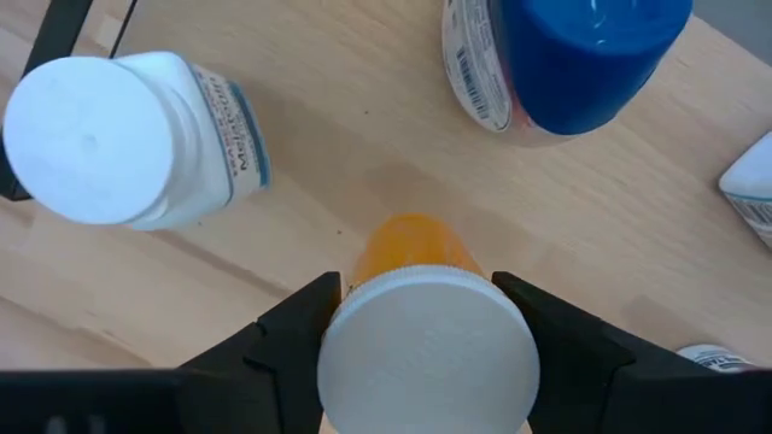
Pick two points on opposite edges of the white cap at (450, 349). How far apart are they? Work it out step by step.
Physical size ~ 4.1 cm
Edge pixels: (321, 349), (536, 349)
Size in the image = 536 - 321 = 215 px
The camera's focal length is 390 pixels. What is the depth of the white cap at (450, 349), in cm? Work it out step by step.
Depth = focal length * physical size / size in the image = 390 * 4.1 / 215 = 7.4 cm
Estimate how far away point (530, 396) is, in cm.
7.6
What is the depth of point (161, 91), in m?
0.096
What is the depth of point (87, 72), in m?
0.092
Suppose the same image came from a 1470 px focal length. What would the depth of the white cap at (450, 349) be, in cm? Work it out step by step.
Depth = focal length * physical size / size in the image = 1470 * 4.1 / 215 = 28.0 cm
